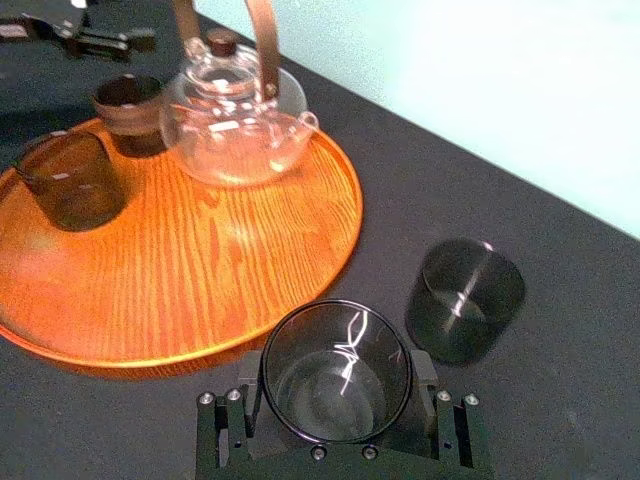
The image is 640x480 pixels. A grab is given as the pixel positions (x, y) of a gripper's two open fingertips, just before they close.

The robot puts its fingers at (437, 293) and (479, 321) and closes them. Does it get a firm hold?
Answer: No

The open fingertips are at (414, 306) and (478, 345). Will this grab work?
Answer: No

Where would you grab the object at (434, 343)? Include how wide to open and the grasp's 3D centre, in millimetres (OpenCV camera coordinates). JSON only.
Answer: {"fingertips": [[403, 274], [523, 333]], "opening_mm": 86, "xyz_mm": [94, 38, 268]}

